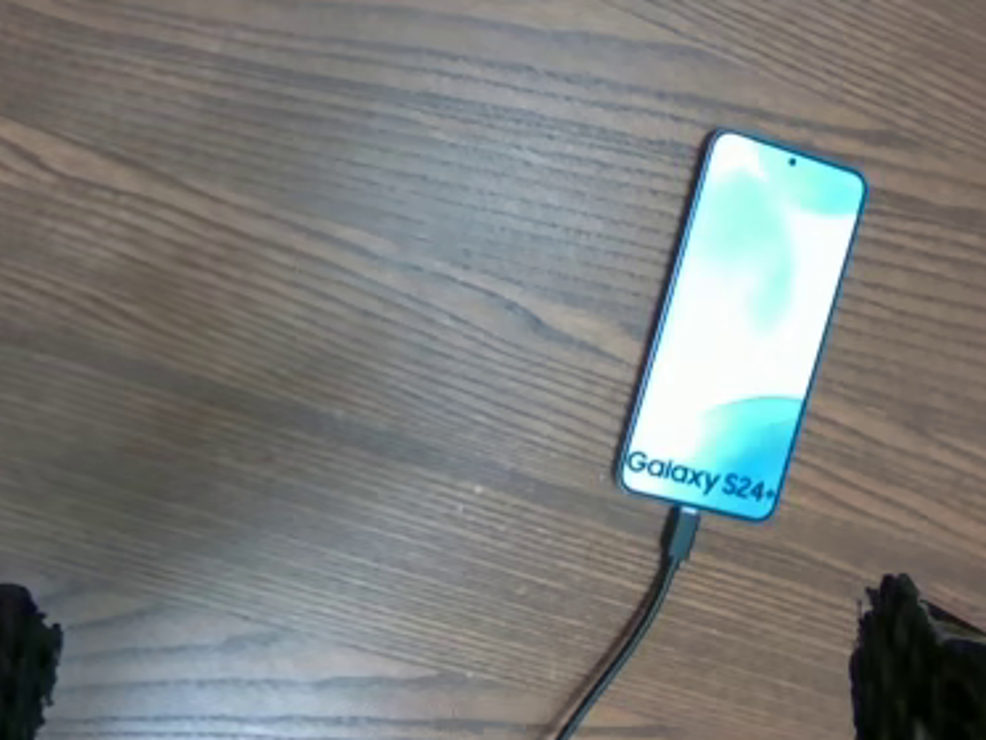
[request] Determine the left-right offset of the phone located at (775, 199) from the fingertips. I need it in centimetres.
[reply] right by 13.1
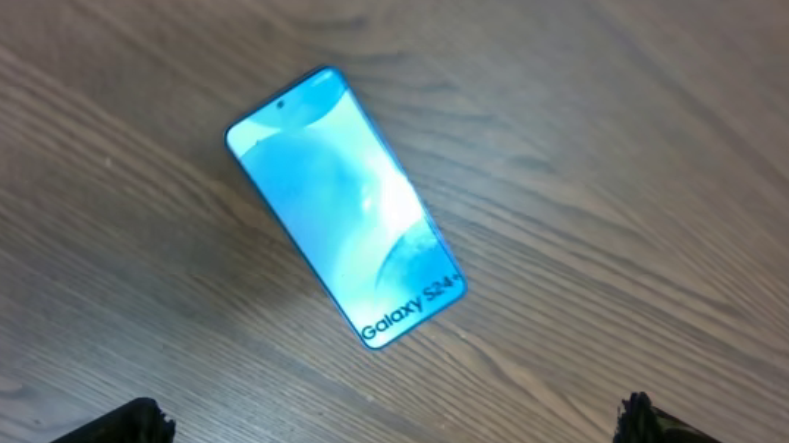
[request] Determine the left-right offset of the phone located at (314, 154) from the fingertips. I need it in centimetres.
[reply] left by 4.6
